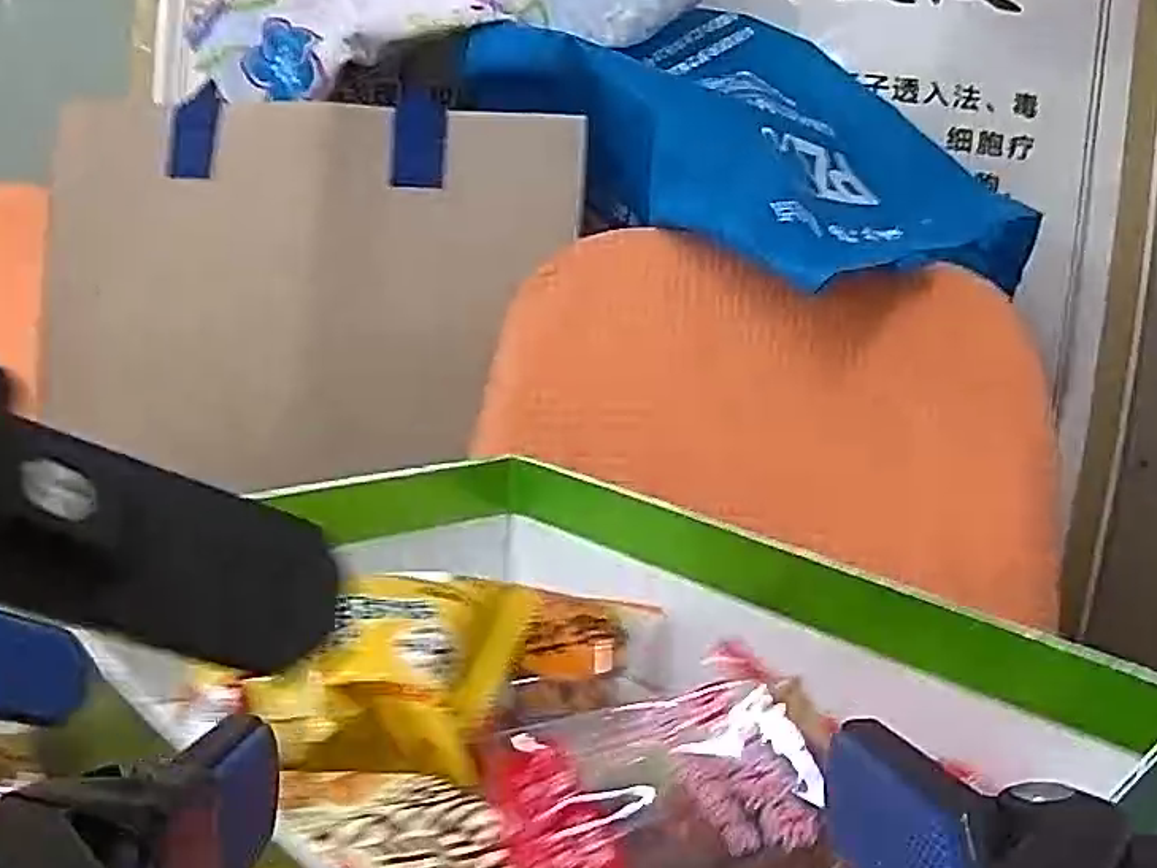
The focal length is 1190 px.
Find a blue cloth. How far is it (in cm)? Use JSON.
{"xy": [722, 132], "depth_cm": 70.3}
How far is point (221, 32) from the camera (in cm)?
83.4
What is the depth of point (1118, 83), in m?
0.880
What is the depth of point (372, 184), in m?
0.807
